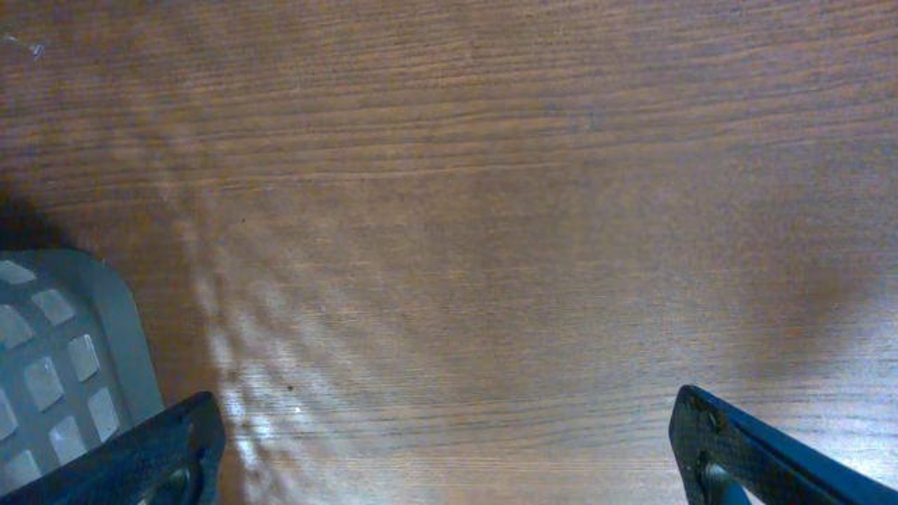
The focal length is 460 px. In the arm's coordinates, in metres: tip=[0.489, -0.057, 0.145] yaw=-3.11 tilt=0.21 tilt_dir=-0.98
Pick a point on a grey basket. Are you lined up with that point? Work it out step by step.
Grey basket: at (79, 390)
Spot straight below the gripper: (482, 239)
Gap right in the picture ≈ -0.192 m
Gap up in the picture ≈ -0.070 m
Picture right, in the arm's axes = (cos(yaw), sin(yaw)) = (cos(-3.11), sin(-3.11)) = (-1.000, -0.032)
Picture up, in the arm's axes = (-sin(yaw), cos(yaw)) = (0.032, -1.000)
Move = gap right * picture right + gap up * picture up = -0.192 * (-1.000, -0.032) + (-0.070) * (0.032, -1.000) = (0.190, 0.076) m
Goal = tip + move = (0.489, -0.057) + (0.190, 0.076) = (0.679, 0.019) m
Length of the move = sqrt(0.190^2 + 0.076^2) = 0.205 m
Lined up (within 0.02 m)? 0.205 >= 0.02, so no
